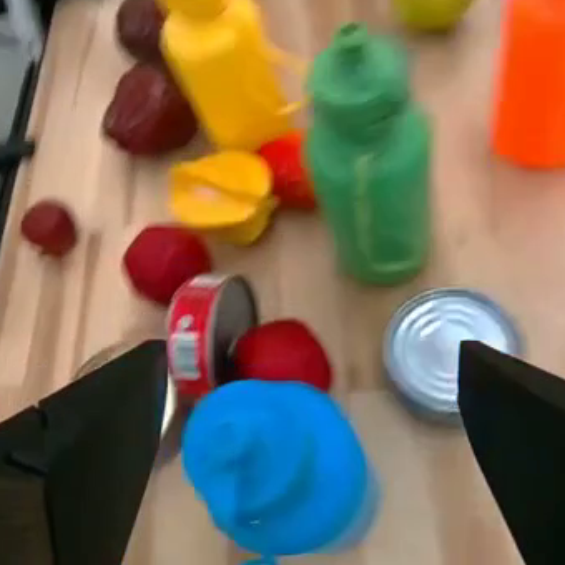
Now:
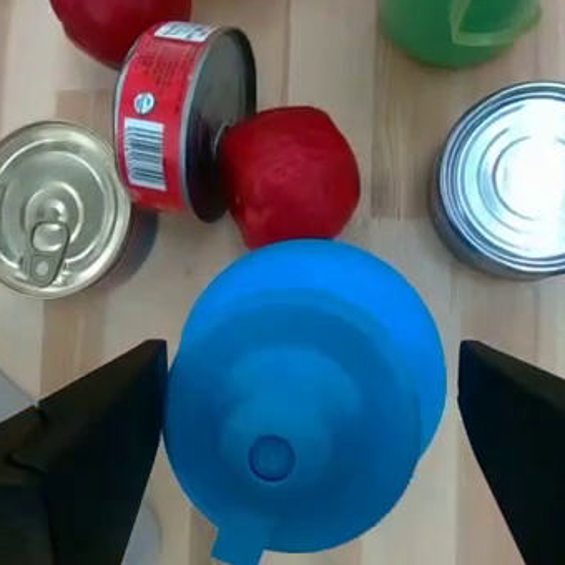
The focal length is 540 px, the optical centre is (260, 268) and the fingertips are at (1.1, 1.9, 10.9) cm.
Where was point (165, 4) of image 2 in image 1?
[195, 265]
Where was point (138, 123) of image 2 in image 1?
[181, 336]
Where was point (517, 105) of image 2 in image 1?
[427, 303]
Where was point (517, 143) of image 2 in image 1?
[434, 328]
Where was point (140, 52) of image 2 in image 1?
[180, 295]
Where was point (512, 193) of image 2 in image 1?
[437, 361]
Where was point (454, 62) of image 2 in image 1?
[387, 282]
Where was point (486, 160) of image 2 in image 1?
[417, 340]
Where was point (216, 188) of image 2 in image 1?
[233, 375]
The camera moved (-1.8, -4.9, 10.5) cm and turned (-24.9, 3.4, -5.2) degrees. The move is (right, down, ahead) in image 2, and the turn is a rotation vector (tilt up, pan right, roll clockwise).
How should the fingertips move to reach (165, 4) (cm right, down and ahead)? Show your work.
Same point in image 1: (195, 265)
Lens distortion: small
Corrected for the turn = (195, 265) rotated by (24.9, -3.4, 5.2) degrees = (165, 4)
Parallax in x = 165 - 165 = 0 px, too small to triangulate
Depth ~ 25.1 cm
Right of the camera ~ -4.5 cm
Down from the camera ~ -12.4 cm
Offset = (right, down, depth) - fingertips = (-4.5, -12.4, 25.1) - (1.1, 1.9, 10.9) = (-5.6, -14.3, 14.2) cm
Is that point where the fingertips would close? no
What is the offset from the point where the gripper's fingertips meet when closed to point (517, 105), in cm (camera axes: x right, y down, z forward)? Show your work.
Same point in image 1: (427, 303)
Lens distortion: small
Corrected for the turn = (427, 303) rotated by (24.9, -3.4, 5.2) degrees = (409, 75)
Parallax in x = 409 - 517 = -108 px
Pixels from centre = 409 - 260 = 149 px
Depth = (focal length * move right - pixels from centre * move ahead) / parallax = (540 * (-1.8) - 149 * 10.5) / (-108) = (-972 - 1564.5) / (-108) = -2536.5 / (-108) = 23.5 cm
Right of the camera = (x - centre x) * depth / focal length = (517 - 260) * 23.5 / 540 = 11.2 cm
Down from the camera = (y - centre y) * depth / focal length = (105 - 268) * 23.5 / 540 = -7.1 cm
Offset = (right, down, depth) - fingertips = (11.2, -7.1, 23.5) - (1.1, 1.9, 10.9) = (10.1, -9.0, 12.6) cm
Is that point where the fingertips would close? no
